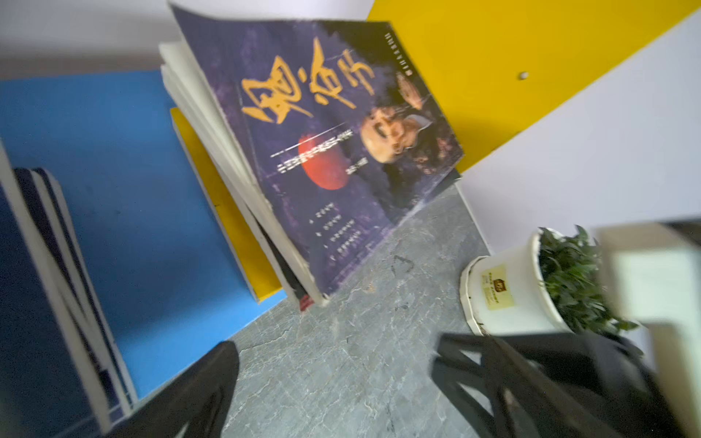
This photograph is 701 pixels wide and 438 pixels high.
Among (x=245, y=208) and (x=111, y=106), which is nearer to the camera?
(x=245, y=208)

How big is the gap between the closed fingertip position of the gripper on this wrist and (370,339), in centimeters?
27.6

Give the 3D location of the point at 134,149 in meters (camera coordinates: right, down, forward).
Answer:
(-0.155, -0.044, 0.173)

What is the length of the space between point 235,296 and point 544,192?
1.829 ft

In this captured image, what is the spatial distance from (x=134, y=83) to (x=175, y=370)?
19.6 centimetres

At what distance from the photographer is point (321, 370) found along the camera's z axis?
0.995ft

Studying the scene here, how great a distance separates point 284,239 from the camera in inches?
5.25

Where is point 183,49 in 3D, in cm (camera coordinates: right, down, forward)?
(-8.5, -7.7, 12.1)

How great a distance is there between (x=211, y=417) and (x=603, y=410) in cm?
15.6

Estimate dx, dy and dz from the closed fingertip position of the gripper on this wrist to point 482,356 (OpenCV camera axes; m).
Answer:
(0.050, 0.000, 0.001)

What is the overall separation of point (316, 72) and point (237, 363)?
0.531 ft

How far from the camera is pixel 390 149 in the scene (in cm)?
19.8

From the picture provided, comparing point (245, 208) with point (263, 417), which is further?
point (263, 417)

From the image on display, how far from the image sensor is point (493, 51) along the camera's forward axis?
20.9 centimetres

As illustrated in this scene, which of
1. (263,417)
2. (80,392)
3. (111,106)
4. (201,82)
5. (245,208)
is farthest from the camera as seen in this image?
(263,417)

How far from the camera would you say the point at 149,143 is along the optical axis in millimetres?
178

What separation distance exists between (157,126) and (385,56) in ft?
0.63

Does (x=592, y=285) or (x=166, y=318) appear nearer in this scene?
(x=166, y=318)

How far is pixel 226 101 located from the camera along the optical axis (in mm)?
121

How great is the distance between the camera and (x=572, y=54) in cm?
17.5

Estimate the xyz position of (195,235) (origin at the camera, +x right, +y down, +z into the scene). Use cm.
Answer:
(-11.1, 1.3, 17.1)

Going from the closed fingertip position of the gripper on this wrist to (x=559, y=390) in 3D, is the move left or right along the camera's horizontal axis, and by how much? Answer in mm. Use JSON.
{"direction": "right", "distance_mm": 57}

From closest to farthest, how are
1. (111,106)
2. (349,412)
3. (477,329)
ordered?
(111,106) < (349,412) < (477,329)

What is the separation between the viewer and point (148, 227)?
16.0cm

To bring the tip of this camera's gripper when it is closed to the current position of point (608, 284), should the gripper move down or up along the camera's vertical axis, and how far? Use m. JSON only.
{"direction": "up", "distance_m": 0.024}

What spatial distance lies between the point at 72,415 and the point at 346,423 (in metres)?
0.28

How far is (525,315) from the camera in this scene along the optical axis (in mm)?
357
